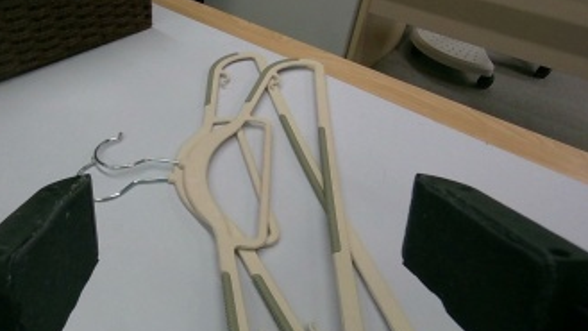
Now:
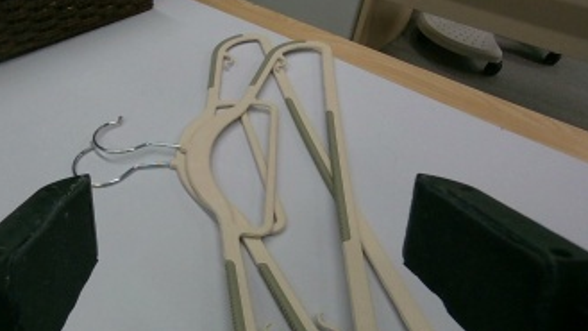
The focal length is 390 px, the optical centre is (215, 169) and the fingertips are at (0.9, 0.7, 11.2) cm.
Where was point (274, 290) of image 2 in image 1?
[268, 300]
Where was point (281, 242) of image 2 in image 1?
[275, 254]
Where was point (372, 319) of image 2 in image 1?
[361, 327]
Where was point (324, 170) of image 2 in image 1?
[316, 185]
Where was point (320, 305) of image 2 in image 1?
[312, 314]
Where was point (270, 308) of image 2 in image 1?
[264, 317]
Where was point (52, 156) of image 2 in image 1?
[55, 172]
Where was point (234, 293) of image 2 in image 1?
[230, 303]
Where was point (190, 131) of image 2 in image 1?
[187, 147]
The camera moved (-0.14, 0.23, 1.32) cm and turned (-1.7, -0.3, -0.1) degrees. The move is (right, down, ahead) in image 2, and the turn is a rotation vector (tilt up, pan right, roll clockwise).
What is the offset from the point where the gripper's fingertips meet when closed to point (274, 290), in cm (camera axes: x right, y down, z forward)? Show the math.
Match in image 1: (268, 300)
Lens distortion: small
Without the rotation = (268, 300) rotated by (1.7, 0.3, 0.1) degrees = (269, 287)
Disparity in x = 269 - 274 = -5 px, too small to triangulate
Estimated depth ≈ 23.3 cm
Right of the camera = (x - centre x) · depth / focal length = (274 - 215) · 23.3 / 390 = 3.5 cm
Down from the camera = (y - centre y) · depth / focal length = (290 - 169) · 23.3 / 390 = 7.2 cm
Offset = (right, down, depth) - fingertips = (3.5, 7.2, 23.3) - (0.9, 0.7, 11.2) = (2.6, 6.5, 12.1) cm
Would the fingertips close on that exact spot? no
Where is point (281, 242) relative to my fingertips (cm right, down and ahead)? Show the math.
Match in image 1: (275, 254)
Lens distortion: small
Without the rotation = (275, 254) rotated by (1.7, 0.3, 0.1) degrees = (277, 242)
Disparity in x = 277 - 281 = -4 px, too small to triangulate
Estimated depth ≈ 26.2 cm
Right of the camera = (x - centre x) · depth / focal length = (281 - 215) · 26.2 / 390 = 4.4 cm
Down from the camera = (y - centre y) · depth / focal length = (242 - 169) · 26.2 / 390 = 4.9 cm
Offset = (right, down, depth) - fingertips = (4.4, 4.9, 26.2) - (0.9, 0.7, 11.2) = (3.5, 4.2, 15.0) cm
Would the fingertips close on that exact spot? no
